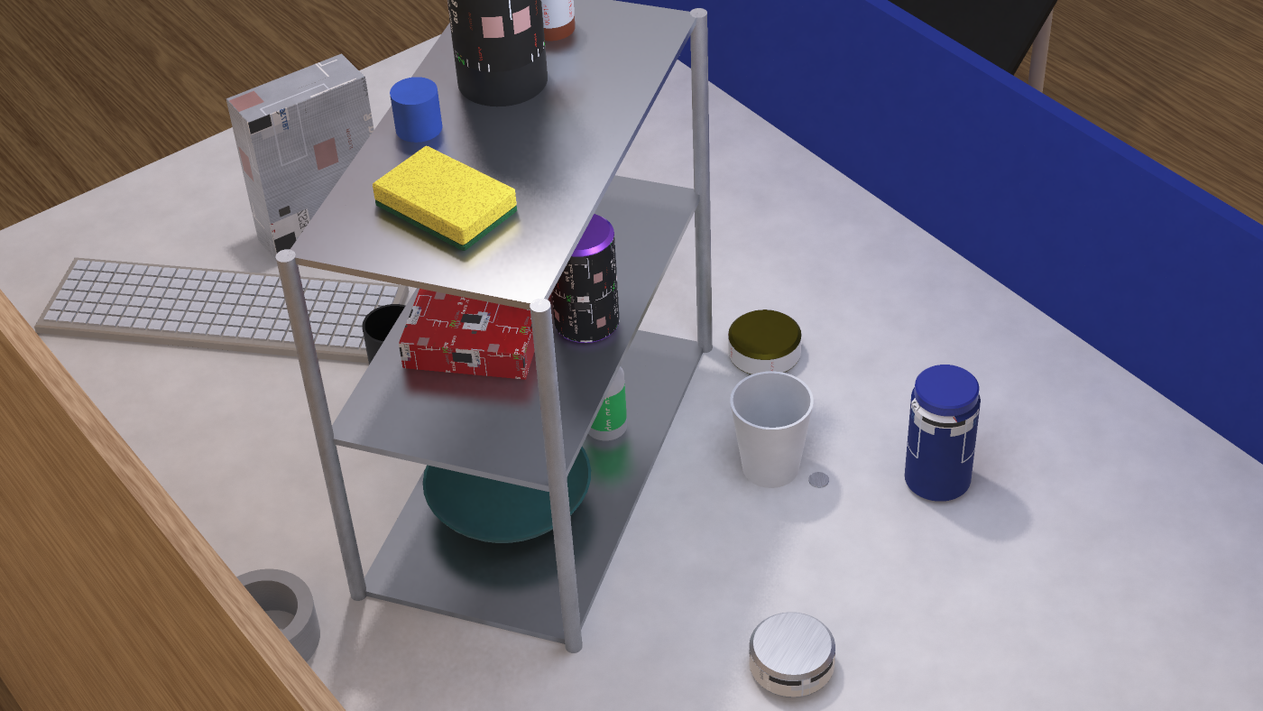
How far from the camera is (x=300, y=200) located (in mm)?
2342

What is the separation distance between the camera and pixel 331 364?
2245 mm

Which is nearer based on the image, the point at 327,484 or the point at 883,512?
the point at 327,484

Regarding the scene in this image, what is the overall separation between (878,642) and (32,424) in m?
0.857

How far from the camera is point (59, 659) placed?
212.0cm

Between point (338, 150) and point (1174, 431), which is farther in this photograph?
point (338, 150)

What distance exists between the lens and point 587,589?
1.969 m

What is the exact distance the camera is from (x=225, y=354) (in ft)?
7.435

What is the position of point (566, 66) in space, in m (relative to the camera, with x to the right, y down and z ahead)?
(-0.063, -0.284, 1.863)

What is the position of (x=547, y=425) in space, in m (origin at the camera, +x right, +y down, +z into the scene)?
(-0.075, 0.062, 1.696)

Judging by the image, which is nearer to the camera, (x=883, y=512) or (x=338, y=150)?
(x=883, y=512)

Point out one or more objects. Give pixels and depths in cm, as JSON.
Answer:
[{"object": "can", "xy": [792, 654], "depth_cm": 186.4}]

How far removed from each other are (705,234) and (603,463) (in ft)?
0.911

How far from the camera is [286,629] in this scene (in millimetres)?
1896

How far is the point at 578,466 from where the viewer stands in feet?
6.754

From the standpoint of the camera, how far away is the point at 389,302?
2296 mm

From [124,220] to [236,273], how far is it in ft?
0.698

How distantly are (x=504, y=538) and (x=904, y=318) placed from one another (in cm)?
59.1
